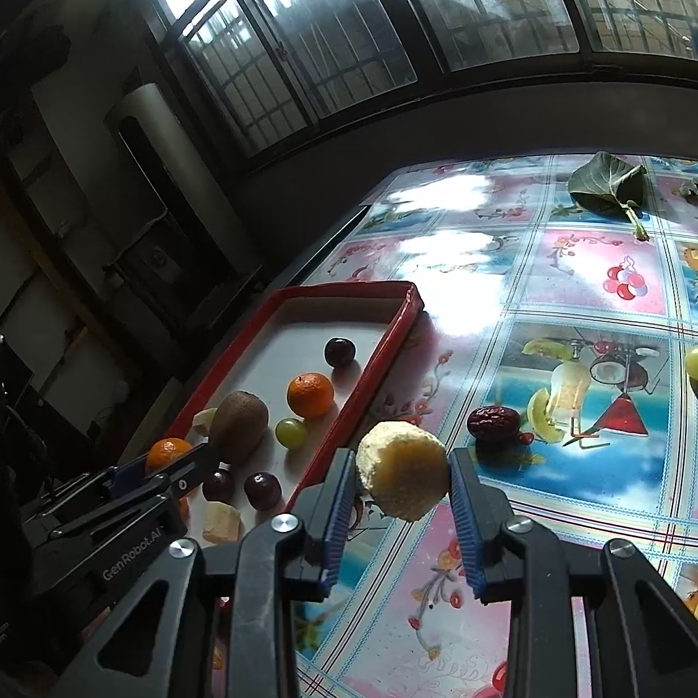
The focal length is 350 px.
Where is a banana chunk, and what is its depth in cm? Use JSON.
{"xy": [404, 478], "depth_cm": 10.5}
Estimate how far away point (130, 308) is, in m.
1.36
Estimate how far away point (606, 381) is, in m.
0.19
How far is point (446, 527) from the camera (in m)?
0.18
